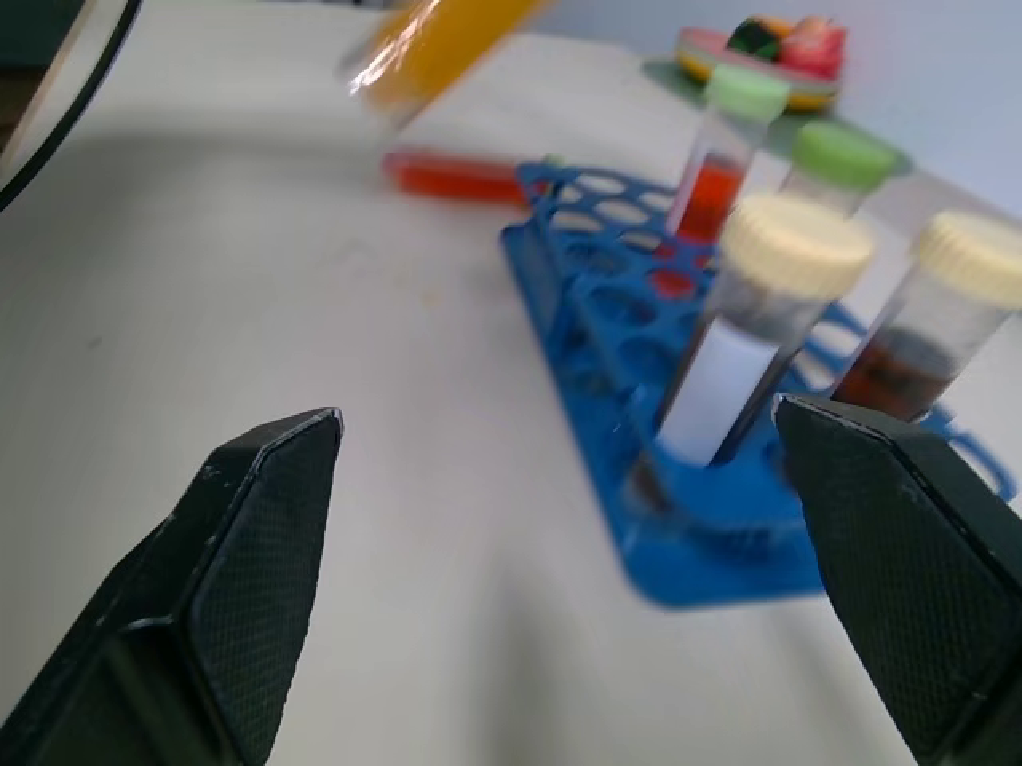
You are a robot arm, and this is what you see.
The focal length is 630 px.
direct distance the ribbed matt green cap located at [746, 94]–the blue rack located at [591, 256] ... 9.3 cm
